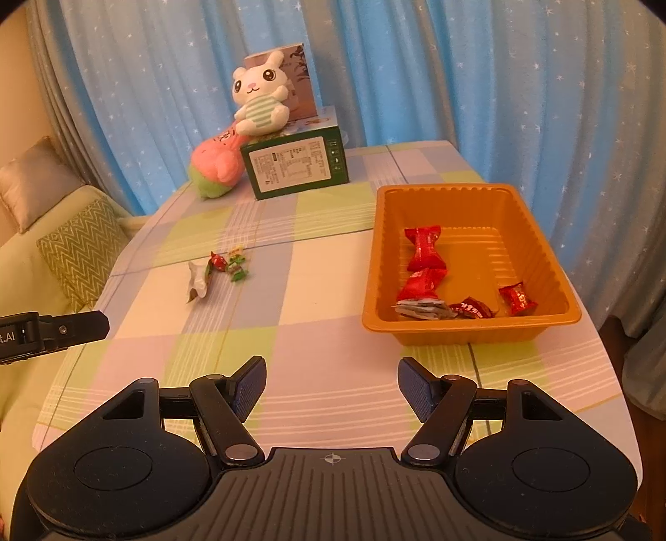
The straight-line distance between the surface at (278,401) and the surface at (100,318) is 0.195 meters.
Straight-line distance, the surface at (536,395) to the tray located at (537,254): 0.309 meters.
Checking the tray located at (537,254) against the surface at (382,192), the farther from the camera turns out to be the surface at (382,192).
Compared with the surface at (100,318), the surface at (505,266) is farther from the lens by 0.205 meters.
Judging by eye, the surface at (139,86) is 0.862 meters from the camera.
The surface at (536,395) sits 0.072 meters from the camera.
The estimated depth of the surface at (278,401) from the camera is 0.306 meters.
